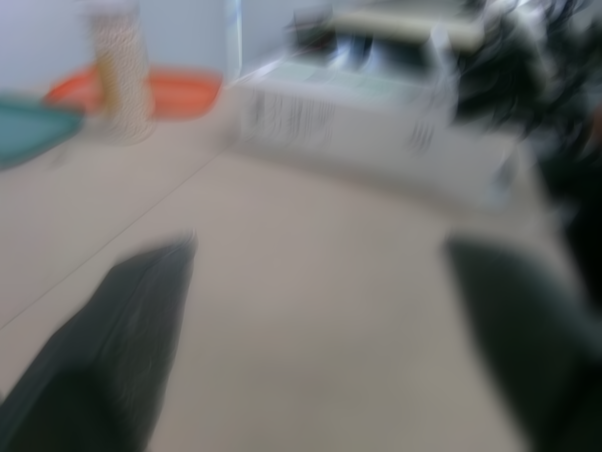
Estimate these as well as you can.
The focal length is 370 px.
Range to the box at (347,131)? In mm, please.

408

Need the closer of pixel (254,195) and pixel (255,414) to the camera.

pixel (255,414)

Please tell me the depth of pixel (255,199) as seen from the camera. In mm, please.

365

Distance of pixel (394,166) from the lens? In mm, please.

409

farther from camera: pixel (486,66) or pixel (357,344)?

pixel (486,66)

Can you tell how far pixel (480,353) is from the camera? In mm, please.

83

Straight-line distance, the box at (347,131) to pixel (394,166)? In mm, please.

63

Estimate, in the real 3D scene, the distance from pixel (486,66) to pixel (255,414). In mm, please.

355

